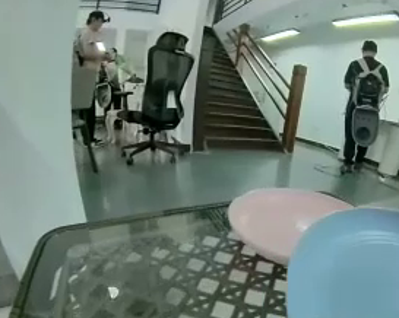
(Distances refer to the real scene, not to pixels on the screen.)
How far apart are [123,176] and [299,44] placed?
15.266ft

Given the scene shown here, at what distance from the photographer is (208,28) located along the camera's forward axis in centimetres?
598.2

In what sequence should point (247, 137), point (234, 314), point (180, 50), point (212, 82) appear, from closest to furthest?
1. point (234, 314)
2. point (180, 50)
3. point (247, 137)
4. point (212, 82)

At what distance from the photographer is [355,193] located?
151.2cm

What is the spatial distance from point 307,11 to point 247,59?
1.442 meters

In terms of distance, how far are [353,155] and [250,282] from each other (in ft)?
9.692

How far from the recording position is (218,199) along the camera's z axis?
1421 mm

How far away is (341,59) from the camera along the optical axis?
3430 mm

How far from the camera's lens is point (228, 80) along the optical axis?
4.126 meters

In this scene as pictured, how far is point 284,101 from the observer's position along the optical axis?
3460 millimetres

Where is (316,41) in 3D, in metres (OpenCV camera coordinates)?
(2.140, -2.576, 4.019)

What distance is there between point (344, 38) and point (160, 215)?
456.0 cm

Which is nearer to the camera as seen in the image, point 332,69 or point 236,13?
point 332,69

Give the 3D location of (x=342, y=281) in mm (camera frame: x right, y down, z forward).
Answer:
(85, 76, 102)

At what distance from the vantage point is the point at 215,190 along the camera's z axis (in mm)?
1571

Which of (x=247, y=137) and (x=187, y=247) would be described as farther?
(x=247, y=137)

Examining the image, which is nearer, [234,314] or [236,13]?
[234,314]

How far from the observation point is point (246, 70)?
4.655 metres

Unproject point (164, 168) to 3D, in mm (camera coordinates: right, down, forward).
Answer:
(-307, 79, 2058)

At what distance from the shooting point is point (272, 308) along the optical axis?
0.200m

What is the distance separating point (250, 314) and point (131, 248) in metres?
0.196

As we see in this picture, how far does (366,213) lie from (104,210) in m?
1.391

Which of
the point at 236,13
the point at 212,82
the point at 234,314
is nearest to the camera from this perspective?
the point at 234,314
